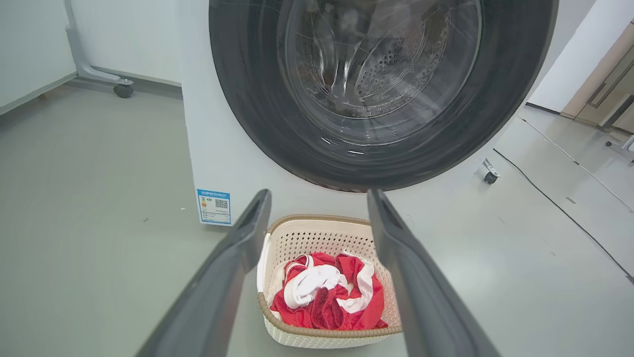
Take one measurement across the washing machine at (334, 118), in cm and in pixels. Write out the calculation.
True size ≈ 60.4 cm
Edge pixels: (185, 118), (510, 118)
Size in the image = 510 − 185 = 325 px
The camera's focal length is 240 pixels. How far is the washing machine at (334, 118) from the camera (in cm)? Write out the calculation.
Depth = focal length × true size / size in the image = 240 × 60.4 / 325 = 44.6 cm
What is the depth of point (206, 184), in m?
0.55
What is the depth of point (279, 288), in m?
0.51
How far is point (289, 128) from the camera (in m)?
0.45
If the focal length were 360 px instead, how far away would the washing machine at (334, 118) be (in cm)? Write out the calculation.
Depth = focal length × true size / size in the image = 360 × 60.4 / 325 = 66.9 cm
